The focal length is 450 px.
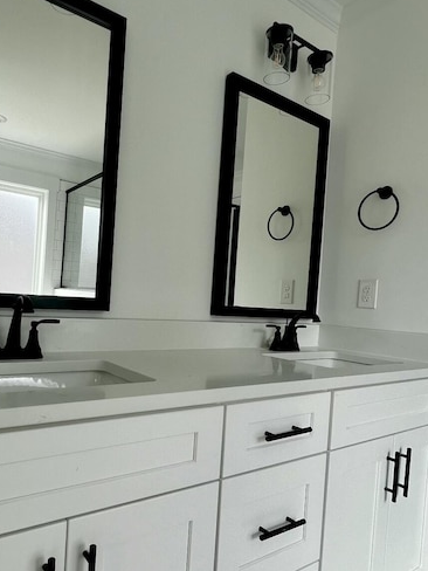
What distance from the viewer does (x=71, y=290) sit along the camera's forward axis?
1293 millimetres

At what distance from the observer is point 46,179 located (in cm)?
125

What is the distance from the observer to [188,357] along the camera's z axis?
144 centimetres

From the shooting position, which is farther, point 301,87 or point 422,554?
point 301,87

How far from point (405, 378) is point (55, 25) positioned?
151 centimetres

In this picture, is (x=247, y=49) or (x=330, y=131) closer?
(x=247, y=49)

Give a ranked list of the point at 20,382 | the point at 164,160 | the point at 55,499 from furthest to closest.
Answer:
the point at 164,160
the point at 20,382
the point at 55,499

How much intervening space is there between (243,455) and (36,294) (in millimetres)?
712

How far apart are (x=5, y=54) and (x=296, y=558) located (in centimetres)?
154

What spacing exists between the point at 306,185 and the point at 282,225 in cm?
25

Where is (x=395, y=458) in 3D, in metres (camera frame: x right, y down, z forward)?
(0.57, 0.55, 1.48)

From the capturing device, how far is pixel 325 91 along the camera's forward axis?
2.08 metres

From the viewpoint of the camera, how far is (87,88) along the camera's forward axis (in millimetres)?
1337

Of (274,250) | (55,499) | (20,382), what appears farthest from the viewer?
(274,250)

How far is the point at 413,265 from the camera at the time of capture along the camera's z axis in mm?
1871

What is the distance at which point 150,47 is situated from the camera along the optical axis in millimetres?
1510

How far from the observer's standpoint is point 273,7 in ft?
6.26

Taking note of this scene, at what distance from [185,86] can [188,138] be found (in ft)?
0.58

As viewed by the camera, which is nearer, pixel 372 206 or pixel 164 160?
pixel 164 160

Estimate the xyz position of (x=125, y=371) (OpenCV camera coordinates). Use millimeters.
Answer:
(-229, 221, 1104)

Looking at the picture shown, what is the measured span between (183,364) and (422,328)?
1.03 metres

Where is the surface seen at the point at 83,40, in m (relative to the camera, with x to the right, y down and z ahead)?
(-0.39, -0.72, 1.32)

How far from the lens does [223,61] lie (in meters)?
1.73
